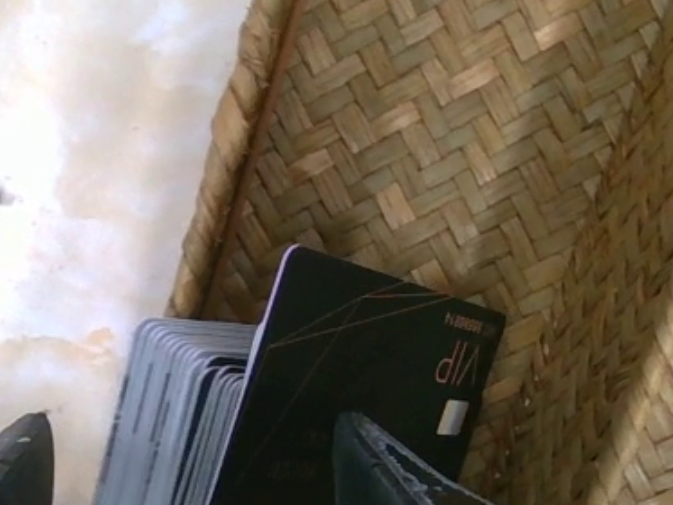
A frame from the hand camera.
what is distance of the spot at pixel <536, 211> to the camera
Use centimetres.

About 20.1 cm from the camera.

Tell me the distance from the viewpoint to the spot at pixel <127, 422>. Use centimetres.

Maybe 13.5 cm.

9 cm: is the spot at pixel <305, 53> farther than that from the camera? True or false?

true

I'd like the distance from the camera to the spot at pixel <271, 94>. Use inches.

It's 7.7 in away.

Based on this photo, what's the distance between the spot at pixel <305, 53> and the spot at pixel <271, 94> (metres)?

0.014 m or so.

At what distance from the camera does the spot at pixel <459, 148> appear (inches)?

Roughly 7.9 in.

